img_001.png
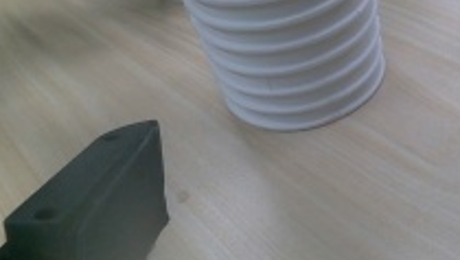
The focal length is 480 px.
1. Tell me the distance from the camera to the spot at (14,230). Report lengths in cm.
6.7 cm
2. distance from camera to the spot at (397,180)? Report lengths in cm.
18.7 cm
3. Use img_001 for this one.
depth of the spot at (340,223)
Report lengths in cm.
18.2 cm
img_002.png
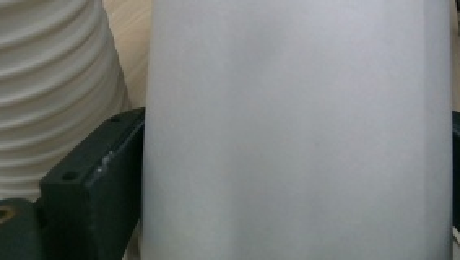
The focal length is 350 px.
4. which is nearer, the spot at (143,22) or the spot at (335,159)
the spot at (335,159)
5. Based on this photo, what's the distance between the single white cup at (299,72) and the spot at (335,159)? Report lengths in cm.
1.6 cm
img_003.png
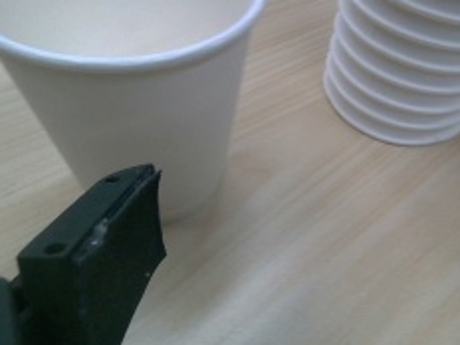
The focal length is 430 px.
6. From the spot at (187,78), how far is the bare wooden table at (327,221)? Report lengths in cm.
10.1 cm
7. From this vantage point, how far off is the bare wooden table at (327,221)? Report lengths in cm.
18.7 cm
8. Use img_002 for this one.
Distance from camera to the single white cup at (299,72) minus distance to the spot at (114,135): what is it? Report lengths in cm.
-2.4 cm
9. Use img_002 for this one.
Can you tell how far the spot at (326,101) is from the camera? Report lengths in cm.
5.7 cm
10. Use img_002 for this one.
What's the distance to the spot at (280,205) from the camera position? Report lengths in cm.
6.1 cm
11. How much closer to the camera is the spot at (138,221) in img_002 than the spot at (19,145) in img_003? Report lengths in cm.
12.5 cm
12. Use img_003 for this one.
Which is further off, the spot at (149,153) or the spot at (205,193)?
the spot at (205,193)
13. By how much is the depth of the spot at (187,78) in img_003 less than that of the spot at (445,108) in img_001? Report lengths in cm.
8.8 cm
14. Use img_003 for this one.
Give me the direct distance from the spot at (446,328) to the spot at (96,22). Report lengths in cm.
17.9 cm
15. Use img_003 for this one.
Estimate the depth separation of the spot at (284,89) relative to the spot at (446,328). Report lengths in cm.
8.5 cm
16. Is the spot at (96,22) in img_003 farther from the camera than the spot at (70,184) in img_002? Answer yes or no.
yes
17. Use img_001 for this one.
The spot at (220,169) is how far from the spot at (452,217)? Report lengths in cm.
10.3 cm
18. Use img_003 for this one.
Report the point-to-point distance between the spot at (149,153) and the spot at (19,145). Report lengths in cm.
10.2 cm
